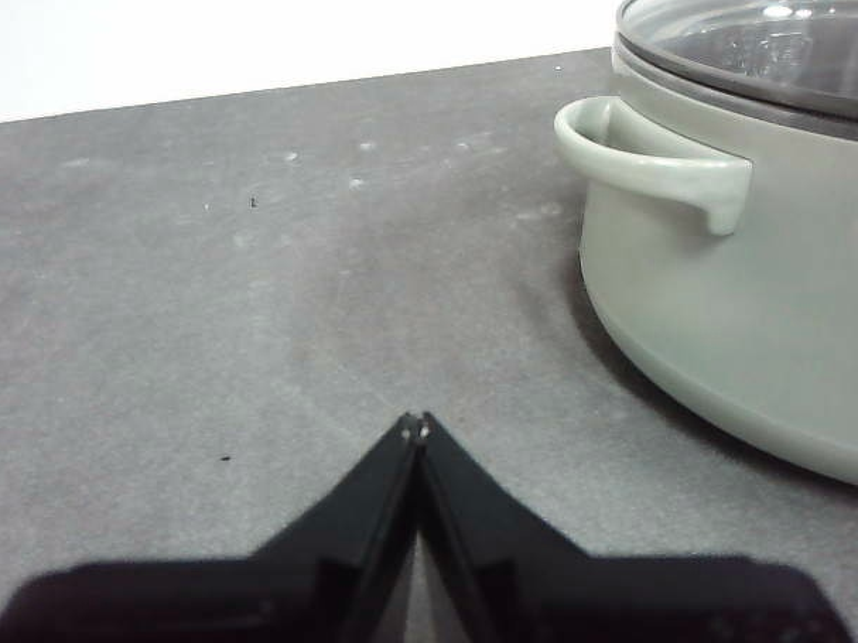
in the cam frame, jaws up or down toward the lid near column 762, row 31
Judging by the wrist camera, the tool tip reaches alignment with the lid near column 762, row 31 by moving up.

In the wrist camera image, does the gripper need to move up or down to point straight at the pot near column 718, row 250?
For pointing at the pot near column 718, row 250, the required shift in the wrist image is up.

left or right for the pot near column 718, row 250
Relative to my fingers, the pot near column 718, row 250 is on my right.

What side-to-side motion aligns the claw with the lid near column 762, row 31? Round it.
Compared with the fingertips, the lid near column 762, row 31 sits off to the side by 0.17 m to the right.

